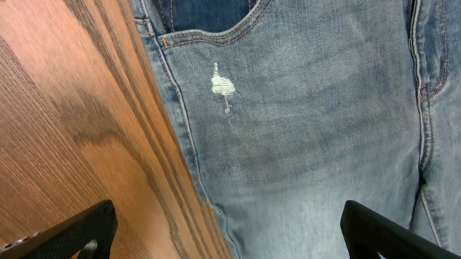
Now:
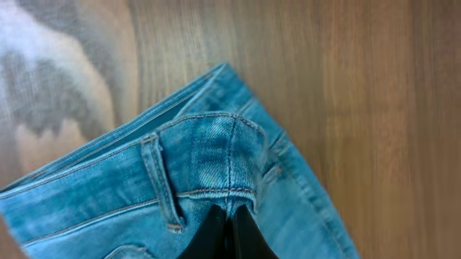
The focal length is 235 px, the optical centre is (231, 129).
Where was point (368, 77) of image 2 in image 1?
out of view
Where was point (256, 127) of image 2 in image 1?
out of view
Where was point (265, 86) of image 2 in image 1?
out of view
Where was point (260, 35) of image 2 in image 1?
out of view
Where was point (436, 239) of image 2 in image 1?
out of view
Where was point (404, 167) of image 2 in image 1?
out of view
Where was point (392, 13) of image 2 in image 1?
out of view
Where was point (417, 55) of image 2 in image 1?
out of view
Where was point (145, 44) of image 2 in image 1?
out of view
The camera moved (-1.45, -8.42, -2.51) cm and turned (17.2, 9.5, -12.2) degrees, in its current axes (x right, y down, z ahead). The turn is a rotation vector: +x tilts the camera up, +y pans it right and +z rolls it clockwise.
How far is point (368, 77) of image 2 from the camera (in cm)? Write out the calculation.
Match in image 1: out of view, so can't triangulate
Depth ≈ 24.9 cm
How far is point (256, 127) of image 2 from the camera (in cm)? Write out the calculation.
Match in image 1: out of view, so can't triangulate
Depth ≈ 21.9 cm
